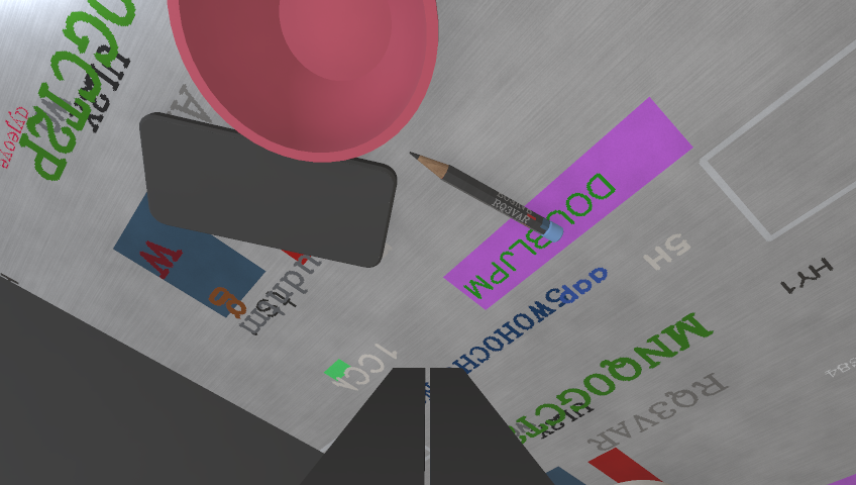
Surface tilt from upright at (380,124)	7 degrees
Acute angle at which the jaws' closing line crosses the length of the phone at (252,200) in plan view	12 degrees
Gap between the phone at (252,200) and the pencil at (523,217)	0.6 inches
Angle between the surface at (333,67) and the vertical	90 degrees
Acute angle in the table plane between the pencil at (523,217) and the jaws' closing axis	29 degrees
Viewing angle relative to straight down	31 degrees
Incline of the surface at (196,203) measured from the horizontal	0 degrees
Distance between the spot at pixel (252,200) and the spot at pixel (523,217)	6.2 inches
